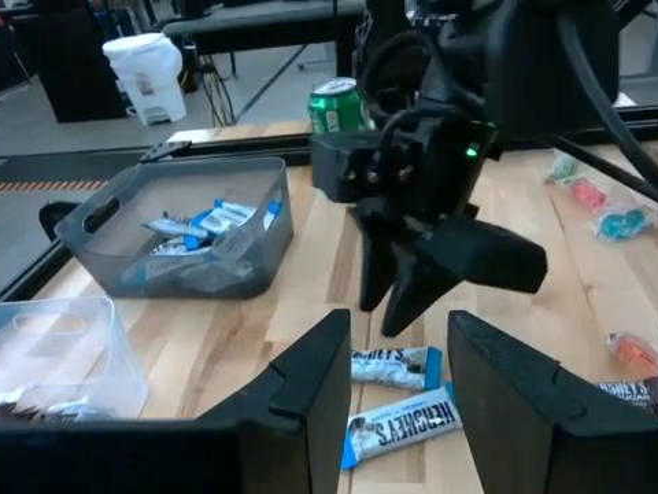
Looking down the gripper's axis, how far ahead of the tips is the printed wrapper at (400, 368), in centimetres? 16.8 centimetres from the fingertips.
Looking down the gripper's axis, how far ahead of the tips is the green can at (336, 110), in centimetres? 41.3 centimetres from the fingertips.
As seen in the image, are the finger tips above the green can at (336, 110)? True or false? False.
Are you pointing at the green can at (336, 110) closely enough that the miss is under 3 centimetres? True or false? False
